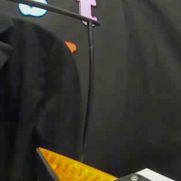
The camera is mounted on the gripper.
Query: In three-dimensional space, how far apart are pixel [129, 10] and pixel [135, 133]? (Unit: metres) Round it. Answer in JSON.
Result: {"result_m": 1.17}
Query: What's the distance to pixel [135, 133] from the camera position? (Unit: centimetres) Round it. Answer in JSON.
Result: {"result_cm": 157}
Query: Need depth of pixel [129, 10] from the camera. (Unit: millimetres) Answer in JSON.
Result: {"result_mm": 1545}
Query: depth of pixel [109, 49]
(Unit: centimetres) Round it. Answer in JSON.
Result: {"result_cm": 145}
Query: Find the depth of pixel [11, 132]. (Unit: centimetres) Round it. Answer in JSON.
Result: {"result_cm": 33}
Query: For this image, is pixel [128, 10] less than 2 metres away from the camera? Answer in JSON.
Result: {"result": true}
